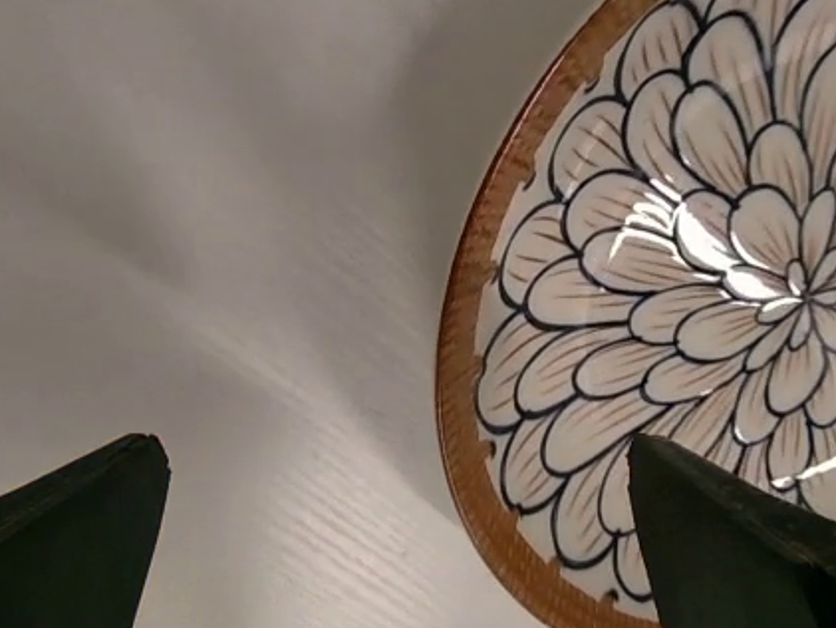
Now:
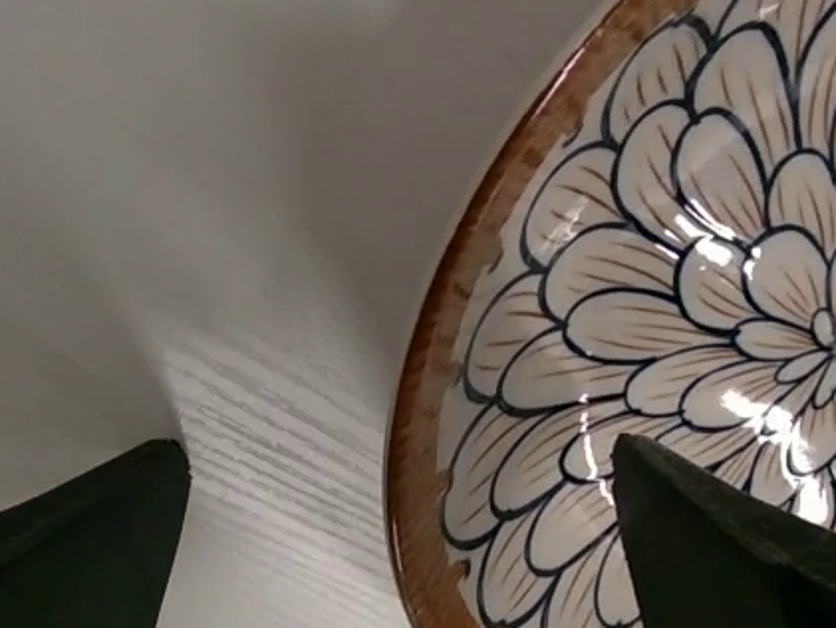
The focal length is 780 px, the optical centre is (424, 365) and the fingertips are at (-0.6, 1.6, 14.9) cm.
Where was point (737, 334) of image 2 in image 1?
[724, 276]
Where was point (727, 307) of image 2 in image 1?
[715, 251]
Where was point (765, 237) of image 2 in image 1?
[747, 193]
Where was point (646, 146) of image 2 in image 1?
[650, 106]
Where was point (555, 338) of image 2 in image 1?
[572, 265]
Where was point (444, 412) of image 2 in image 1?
[482, 304]
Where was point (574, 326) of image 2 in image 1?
[588, 257]
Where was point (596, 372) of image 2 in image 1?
[605, 300]
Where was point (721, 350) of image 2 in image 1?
[710, 289]
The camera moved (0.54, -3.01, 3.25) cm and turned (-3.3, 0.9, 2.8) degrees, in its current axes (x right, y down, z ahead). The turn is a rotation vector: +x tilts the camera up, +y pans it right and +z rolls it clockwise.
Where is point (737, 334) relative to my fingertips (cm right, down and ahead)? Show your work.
In image 1: (724, 276)
Lens distortion: small
With the camera's turn undone = (724, 276) rotated by (3.3, -0.9, -2.8) degrees = (707, 216)
Parallax in y = 216 − 334 = -118 px
Pixels from centre = 216 − 365 = -149 px
Depth = (focal length × move down − pixels from centre × move ahead) / parallax = (780 × (-3.01) − (-149) × 3.25) / (-118) = (-2347.8 − (-484.25)) / (-118) = -1863.55 / (-118) = 15.8 cm
Right of the camera = (x − centre x) × depth / focal length = (737 − 424) × 15.8 / 780 = 6.3 cm
Down from the camera = (y − centre y) × depth / focal length = (334 − 365) × 15.8 / 780 = -0.6 cm
From the fingertips = (right, down, depth) − fingertips = (6.3, -0.6, 15.8) − (-0.6, 1.6, 14.9) = (6.9, -2.2, 0.9) cm
Would the fingertips close on that exact spot? no
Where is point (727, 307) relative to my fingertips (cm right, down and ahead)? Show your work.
In image 1: (715, 251)
Lens distortion: small
With the camera's turn undone = (715, 251) rotated by (3.3, -0.9, -2.8) degrees = (697, 192)
Parallax in y = 192 − 307 = -115 px
Pixels from centre = 192 − 365 = -173 px
Depth = (focal length × move down − pixels from centre × move ahead) / parallax = (780 × (-3.01) − (-173) × 3.25) / (-115) = (-2347.8 − (-562.25)) / (-115) = -1785.55 / (-115) = 15.5 cm
Right of the camera = (x − centre x) × depth / focal length = (727 − 424) × 15.5 / 780 = 6.0 cm
Down from the camera = (y − centre y) × depth / focal length = (307 − 365) × 15.5 / 780 = -1.2 cm
From the fingertips = (right, down, depth) − fingertips = (6.0, -1.2, 15.5) − (-0.6, 1.6, 14.9) = (6.6, -2.8, 0.6) cm
Would the fingertips close on that exact spot? no
